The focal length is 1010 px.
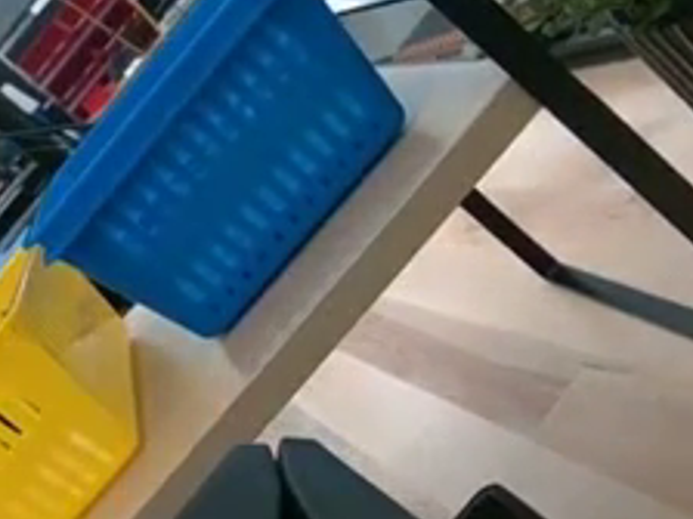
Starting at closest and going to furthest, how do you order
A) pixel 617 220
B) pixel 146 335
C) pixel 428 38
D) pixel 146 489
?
pixel 146 489 < pixel 428 38 < pixel 146 335 < pixel 617 220

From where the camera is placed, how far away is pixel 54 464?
282mm

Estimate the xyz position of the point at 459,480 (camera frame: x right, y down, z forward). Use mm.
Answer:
(46, 95, 436)

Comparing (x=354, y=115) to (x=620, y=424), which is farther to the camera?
(x=620, y=424)

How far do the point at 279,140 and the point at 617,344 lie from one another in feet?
0.664

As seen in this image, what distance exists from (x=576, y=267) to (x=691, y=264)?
70mm

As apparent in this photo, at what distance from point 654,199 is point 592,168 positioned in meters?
0.259

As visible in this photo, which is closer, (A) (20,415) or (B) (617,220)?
(A) (20,415)

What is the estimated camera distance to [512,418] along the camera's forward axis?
44.2cm

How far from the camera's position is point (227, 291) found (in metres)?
0.292

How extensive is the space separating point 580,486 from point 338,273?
16.5cm

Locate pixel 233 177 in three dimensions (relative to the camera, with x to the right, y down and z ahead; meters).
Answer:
(-0.032, -0.023, 0.280)

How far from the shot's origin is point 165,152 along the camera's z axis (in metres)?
0.269

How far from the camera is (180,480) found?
259 millimetres

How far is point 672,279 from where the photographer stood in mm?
427

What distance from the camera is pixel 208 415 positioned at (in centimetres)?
26.7

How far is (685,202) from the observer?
0.288 m

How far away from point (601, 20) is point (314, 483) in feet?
0.841

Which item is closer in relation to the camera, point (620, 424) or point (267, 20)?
point (267, 20)

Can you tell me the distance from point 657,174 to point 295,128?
0.096 meters

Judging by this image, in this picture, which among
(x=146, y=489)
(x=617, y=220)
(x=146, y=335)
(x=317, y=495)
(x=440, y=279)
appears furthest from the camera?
(x=440, y=279)

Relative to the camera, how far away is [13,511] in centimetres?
28.1

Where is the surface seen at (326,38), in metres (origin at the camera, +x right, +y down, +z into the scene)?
(-0.007, -0.059, 0.276)
